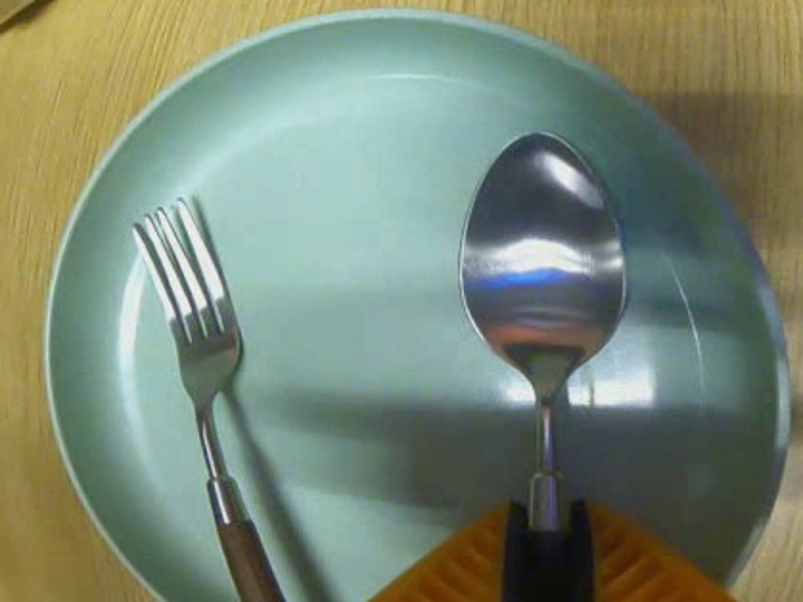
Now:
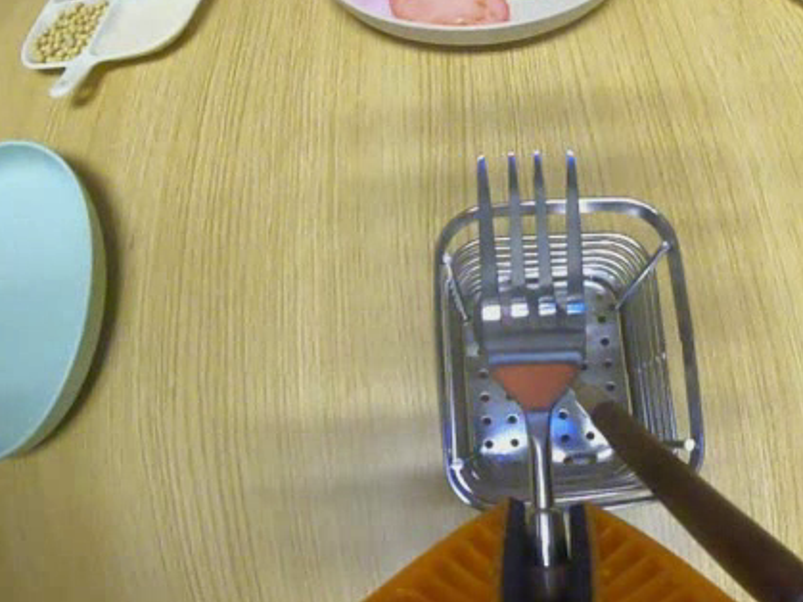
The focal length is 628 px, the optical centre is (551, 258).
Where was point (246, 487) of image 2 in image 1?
out of view
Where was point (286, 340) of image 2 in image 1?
out of view
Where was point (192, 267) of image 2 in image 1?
out of view
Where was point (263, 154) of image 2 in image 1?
out of view
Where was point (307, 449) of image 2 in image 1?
out of view
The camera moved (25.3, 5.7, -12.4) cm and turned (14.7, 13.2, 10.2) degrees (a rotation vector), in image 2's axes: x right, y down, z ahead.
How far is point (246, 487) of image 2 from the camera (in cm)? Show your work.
In image 1: out of view, so can't triangulate
Depth: about 25.7 cm
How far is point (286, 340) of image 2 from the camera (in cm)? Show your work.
In image 1: out of view, so can't triangulate
Depth: about 28.1 cm
